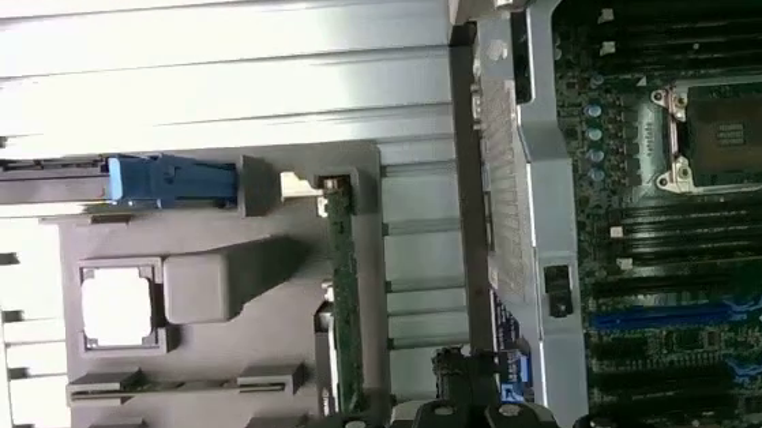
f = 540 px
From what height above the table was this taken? 36.7cm.
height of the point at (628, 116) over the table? 1.7cm.
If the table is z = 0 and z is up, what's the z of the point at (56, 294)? 0.0cm.
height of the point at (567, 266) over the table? 16.3cm.
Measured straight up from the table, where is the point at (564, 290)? 16.3cm.
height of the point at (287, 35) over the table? 0.0cm.
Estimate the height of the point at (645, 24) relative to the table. 1.5cm.
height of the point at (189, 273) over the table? 14.3cm.
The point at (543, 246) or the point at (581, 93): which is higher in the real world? The point at (543, 246).
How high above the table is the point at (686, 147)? 1.5cm.
